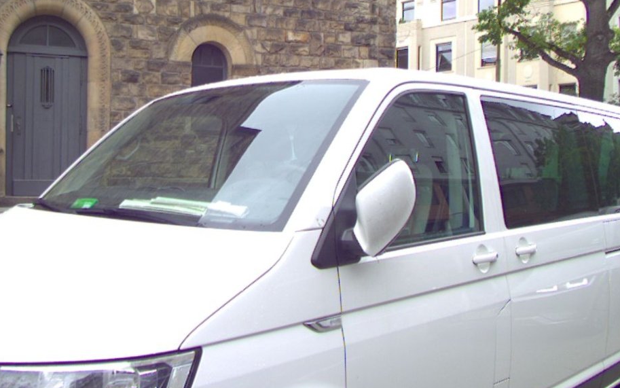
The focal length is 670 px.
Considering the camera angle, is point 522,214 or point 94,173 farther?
point 94,173

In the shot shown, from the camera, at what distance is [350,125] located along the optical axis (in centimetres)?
242

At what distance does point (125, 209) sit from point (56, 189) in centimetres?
85

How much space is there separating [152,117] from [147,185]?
0.47 meters

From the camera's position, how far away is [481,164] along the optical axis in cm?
303

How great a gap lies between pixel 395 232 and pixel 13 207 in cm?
178

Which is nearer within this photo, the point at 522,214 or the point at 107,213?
the point at 107,213

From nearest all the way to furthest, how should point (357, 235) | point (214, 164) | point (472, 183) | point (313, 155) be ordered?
point (313, 155) < point (472, 183) < point (357, 235) < point (214, 164)

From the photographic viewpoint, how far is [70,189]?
313 centimetres

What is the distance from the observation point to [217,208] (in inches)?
87.5

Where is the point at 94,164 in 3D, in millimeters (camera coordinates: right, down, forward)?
(-1087, -140, 3274)

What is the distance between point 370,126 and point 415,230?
72 centimetres

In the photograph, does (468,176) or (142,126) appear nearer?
(468,176)

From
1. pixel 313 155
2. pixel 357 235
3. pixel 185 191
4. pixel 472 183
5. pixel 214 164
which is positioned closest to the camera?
pixel 313 155

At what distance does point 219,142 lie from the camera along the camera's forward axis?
4027 mm

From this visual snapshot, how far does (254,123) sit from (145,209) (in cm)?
175

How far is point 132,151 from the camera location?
3473 millimetres

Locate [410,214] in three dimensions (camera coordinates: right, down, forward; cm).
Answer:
(45, 9, 321)

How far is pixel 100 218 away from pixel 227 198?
1.70 ft

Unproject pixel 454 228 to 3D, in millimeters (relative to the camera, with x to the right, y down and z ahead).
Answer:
(604, 139, 3034)

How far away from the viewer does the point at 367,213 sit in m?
3.26

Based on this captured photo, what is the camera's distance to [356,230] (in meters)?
3.25

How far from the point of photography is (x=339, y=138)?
7.46ft
